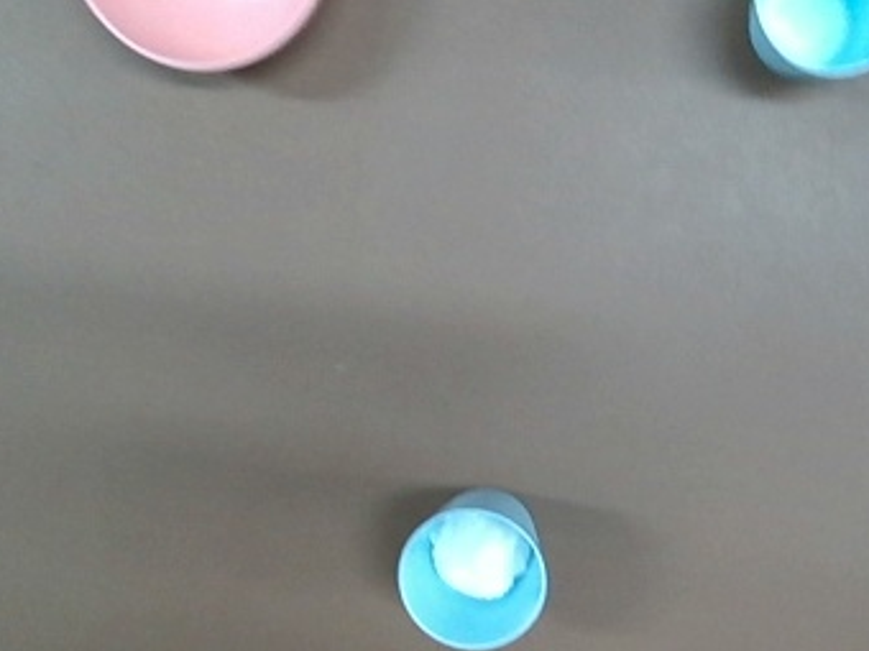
please estimate depth for the cup at column 471, row 578
(1) 149 centimeters (2) 35 centimeters (3) 56 centimeters (4) 92 centimeters
3
Judging by the image, how wide do you think the cup at column 471, row 578 is?
(1) 4 centimeters (2) 8 centimeters
2
